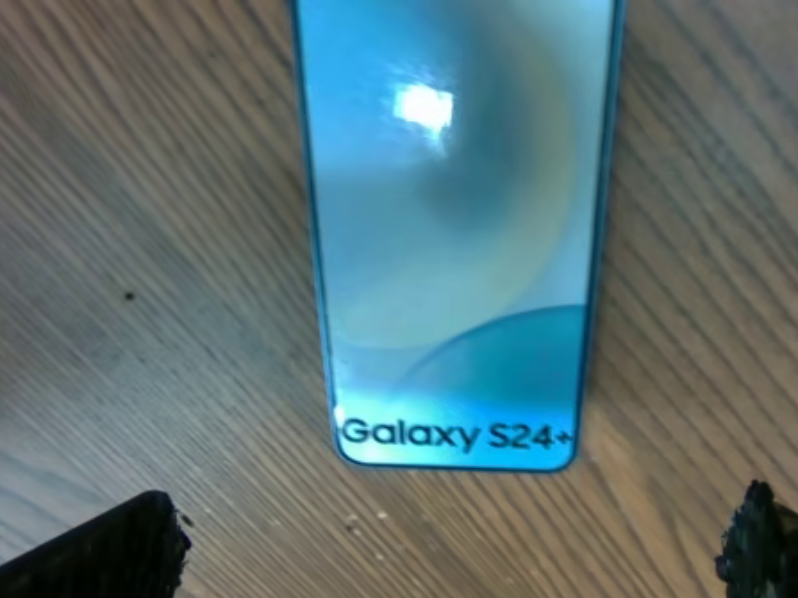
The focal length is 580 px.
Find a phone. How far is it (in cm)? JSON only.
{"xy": [459, 88], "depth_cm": 13.8}
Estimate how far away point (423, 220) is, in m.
0.151
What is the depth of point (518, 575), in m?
0.211
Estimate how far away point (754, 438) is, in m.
0.184
